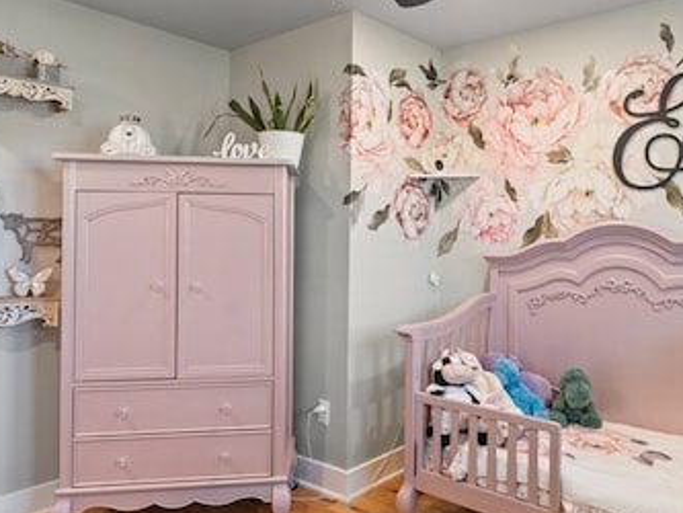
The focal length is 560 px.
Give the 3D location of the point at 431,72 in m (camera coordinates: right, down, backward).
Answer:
(0.51, -1.02, -3.06)

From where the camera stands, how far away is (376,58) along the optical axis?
2772 mm

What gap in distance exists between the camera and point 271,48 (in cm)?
309

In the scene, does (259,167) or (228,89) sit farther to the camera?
(228,89)

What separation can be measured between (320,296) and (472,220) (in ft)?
2.99

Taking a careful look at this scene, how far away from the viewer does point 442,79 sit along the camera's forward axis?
3104mm

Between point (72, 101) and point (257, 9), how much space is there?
0.95m

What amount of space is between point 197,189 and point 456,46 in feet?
5.31

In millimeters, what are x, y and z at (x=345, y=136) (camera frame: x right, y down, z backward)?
(37, -579, -2715)

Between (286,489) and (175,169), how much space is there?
140 centimetres

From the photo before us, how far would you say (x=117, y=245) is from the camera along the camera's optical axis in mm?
2425

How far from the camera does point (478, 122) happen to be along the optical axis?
9.74 feet

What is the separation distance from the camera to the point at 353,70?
8.77 ft

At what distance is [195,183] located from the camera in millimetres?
2455

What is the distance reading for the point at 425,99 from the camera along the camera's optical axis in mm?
3051

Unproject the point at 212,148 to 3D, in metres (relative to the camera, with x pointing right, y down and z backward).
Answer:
(-0.70, -0.61, -3.31)

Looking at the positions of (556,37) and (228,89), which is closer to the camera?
(556,37)

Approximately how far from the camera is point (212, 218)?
2467mm

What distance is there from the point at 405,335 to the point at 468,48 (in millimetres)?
1663

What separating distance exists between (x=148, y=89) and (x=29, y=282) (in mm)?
1103

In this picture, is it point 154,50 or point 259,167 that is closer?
point 259,167
